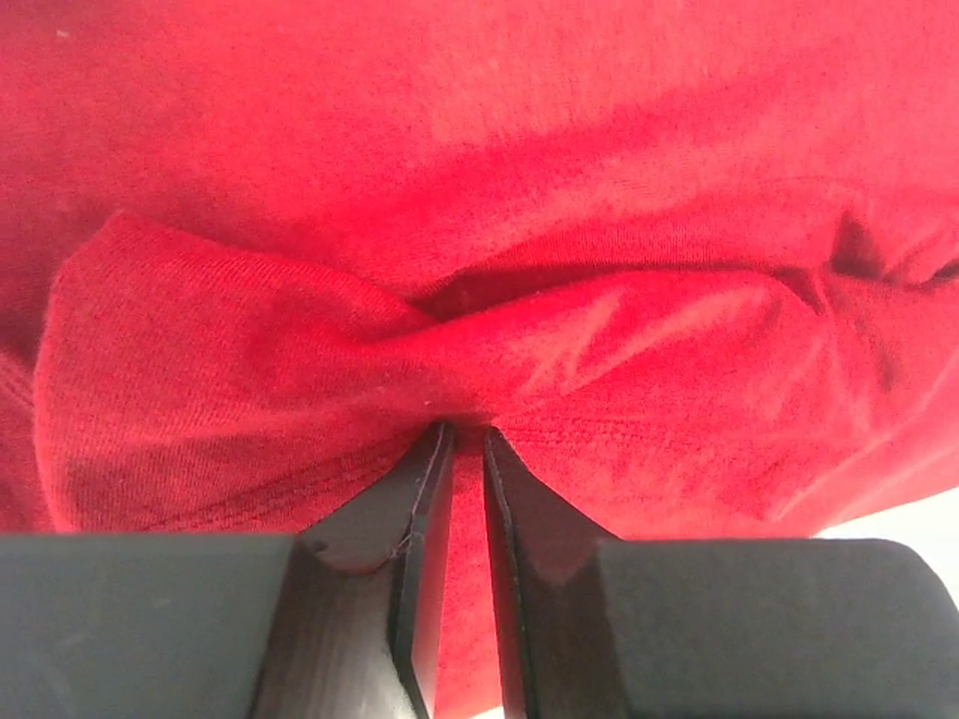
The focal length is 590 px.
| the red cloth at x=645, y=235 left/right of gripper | right |
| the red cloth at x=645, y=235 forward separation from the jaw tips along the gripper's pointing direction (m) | 0.03 |
